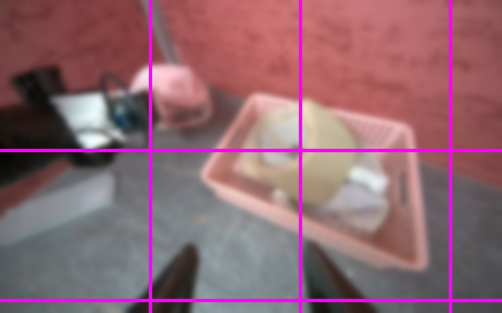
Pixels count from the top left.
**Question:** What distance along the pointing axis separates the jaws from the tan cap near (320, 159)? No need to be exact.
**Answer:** 0.25m ahead.

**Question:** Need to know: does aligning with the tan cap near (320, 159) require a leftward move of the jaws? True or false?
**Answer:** False

